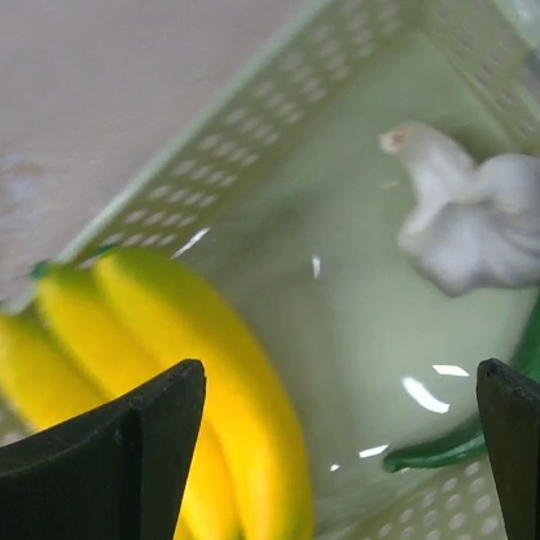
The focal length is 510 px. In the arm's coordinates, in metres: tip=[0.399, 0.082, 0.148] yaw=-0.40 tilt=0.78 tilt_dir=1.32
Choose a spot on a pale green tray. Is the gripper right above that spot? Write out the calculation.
Pale green tray: at (486, 70)
Going straight down, the gripper lands at: (377, 317)
Gap right in the image: about 0.050 m
Gap up in the image: about 0.113 m
Image right, in the arm's axes = (cos(yaw), sin(yaw)) = (cos(-0.40), sin(-0.40)) = (0.921, -0.389)
Image up, in the arm's axes = (-sin(yaw), cos(yaw)) = (0.389, 0.921)
Move = gap right * image right + gap up * image up = 0.050 * (0.921, -0.389) + 0.113 * (0.389, 0.921) = (0.090, 0.085) m
Goal = tip + move = (0.399, 0.082) + (0.090, 0.085) = (0.489, 0.167) m
Distance to move = sqrt(0.090^2 + 0.085^2) = 0.124 m
Lined up (within 0.02 m)? 0.124 >= 0.02, so no
